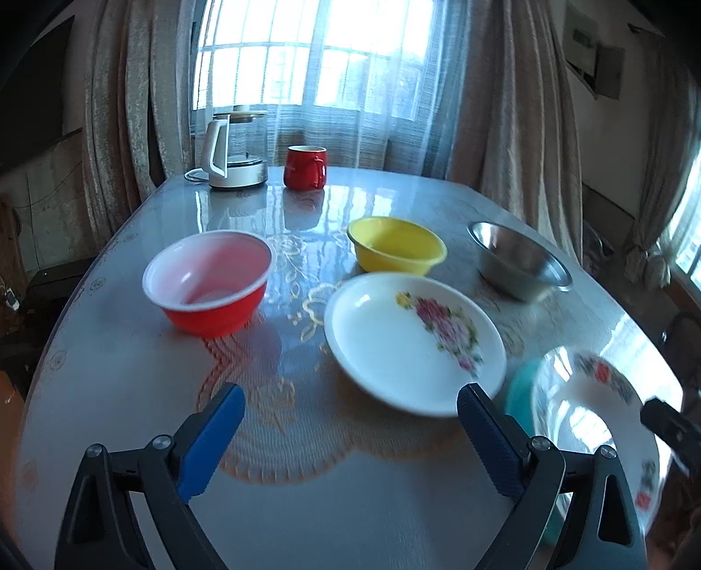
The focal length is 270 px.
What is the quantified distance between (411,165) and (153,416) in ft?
3.89

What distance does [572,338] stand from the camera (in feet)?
0.89

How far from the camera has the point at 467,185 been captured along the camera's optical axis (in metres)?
1.05

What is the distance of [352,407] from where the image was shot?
17.5 centimetres

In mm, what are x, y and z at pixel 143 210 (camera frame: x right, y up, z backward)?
(-403, 154, -408)

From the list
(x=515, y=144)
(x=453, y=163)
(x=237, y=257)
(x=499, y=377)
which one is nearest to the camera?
(x=499, y=377)

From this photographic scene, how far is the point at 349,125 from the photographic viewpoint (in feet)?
3.01

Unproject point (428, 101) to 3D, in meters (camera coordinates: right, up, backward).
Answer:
(0.332, 0.797, -0.945)

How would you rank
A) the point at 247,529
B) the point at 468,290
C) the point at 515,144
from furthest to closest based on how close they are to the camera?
1. the point at 515,144
2. the point at 468,290
3. the point at 247,529

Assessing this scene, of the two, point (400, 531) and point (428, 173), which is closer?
point (400, 531)

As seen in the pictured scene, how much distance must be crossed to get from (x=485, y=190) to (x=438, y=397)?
1.09 meters

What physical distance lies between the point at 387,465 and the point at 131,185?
111.9 centimetres

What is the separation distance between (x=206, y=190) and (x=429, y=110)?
3.172 ft

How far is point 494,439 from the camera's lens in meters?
0.07

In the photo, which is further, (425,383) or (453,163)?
(453,163)

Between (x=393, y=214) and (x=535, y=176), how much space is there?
85.3 centimetres

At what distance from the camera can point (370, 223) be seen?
1.134ft

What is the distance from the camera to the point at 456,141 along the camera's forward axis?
93.8cm

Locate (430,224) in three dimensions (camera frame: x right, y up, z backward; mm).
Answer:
(148, 113, -483)

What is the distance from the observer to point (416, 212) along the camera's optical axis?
20.67 inches

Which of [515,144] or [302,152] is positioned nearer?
[302,152]

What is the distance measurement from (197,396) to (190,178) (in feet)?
1.97

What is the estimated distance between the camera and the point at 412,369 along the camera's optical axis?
0.21 metres
